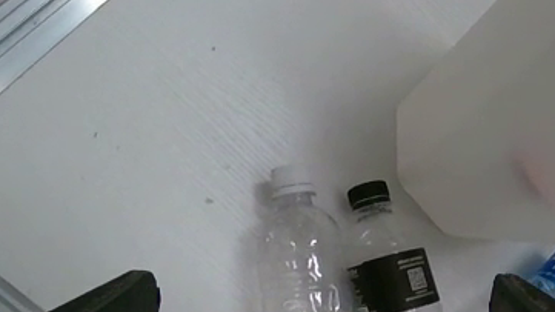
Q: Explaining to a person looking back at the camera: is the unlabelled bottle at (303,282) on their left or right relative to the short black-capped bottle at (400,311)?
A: right
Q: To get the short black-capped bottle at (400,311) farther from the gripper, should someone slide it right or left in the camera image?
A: right
